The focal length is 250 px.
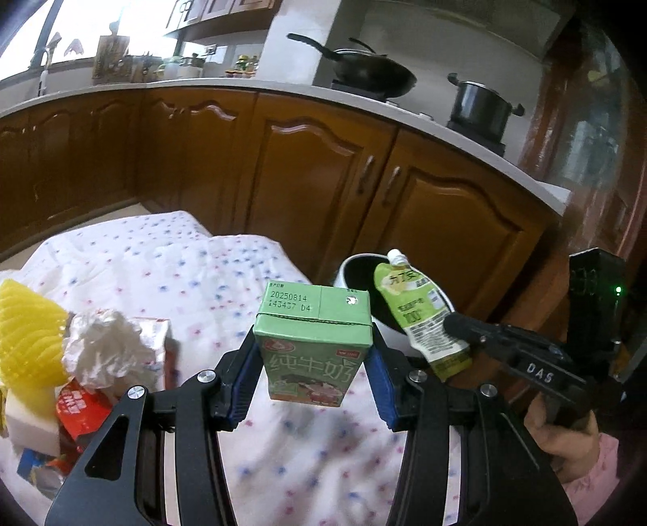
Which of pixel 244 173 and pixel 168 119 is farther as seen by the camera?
pixel 168 119

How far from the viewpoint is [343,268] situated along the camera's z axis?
359 millimetres

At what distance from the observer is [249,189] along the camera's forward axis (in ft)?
2.656

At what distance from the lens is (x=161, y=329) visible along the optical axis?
195 mm

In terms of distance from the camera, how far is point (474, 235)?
0.526 meters

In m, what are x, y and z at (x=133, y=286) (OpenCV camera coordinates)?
(-0.222, 0.025, 0.252)

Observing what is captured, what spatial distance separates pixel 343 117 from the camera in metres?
0.565

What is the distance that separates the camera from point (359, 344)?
9.4cm

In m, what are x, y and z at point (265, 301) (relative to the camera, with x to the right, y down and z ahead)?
(-0.020, 0.015, 0.106)

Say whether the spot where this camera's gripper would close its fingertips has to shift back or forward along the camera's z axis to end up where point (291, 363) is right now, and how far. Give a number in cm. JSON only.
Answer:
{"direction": "back", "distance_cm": 2.2}

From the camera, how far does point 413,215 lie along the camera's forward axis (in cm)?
59.2

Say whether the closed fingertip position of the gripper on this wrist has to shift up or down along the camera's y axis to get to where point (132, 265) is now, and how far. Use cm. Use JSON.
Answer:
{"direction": "up", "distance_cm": 3.6}

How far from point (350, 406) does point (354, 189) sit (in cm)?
54.5

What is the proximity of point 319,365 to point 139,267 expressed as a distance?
294 millimetres

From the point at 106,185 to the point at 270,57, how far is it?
1130 mm

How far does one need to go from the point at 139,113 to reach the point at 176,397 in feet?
5.173

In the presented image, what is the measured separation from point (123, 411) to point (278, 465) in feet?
0.516

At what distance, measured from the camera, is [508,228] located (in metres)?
0.469

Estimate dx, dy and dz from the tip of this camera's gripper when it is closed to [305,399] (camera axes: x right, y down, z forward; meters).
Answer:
(-0.004, 0.048, 0.009)

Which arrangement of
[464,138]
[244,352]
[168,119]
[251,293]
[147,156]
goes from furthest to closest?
[147,156] → [168,119] → [464,138] → [251,293] → [244,352]

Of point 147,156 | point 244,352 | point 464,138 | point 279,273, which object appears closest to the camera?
point 244,352

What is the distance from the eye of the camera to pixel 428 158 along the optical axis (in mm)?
512

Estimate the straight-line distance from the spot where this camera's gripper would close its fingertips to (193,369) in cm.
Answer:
14.8

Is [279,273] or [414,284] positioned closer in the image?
[414,284]

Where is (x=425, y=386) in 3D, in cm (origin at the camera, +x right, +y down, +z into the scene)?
(3.7, 3.9, 6.8)

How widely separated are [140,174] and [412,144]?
145.8 centimetres

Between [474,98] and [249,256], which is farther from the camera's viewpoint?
[474,98]
